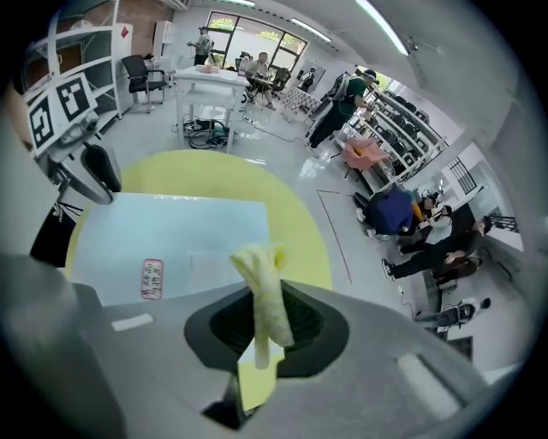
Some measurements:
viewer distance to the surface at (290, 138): 2.214 m.
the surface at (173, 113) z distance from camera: 1.422 m.
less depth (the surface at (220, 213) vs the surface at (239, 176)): The surface at (220, 213).
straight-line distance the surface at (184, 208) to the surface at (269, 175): 0.252 m.
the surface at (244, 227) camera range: 0.202 m.
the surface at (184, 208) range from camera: 0.179 m.
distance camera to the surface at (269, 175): 0.366 m.
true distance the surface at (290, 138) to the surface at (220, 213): 2.532 m.
